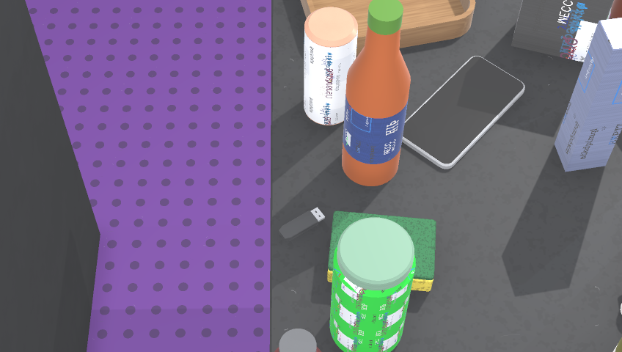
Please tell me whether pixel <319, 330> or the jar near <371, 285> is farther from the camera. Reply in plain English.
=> pixel <319, 330>
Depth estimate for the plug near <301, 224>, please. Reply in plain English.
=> Maybe 0.992 m.
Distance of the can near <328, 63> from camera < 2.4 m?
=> yes
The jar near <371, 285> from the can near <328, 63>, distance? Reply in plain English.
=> It comes to 0.273 m.
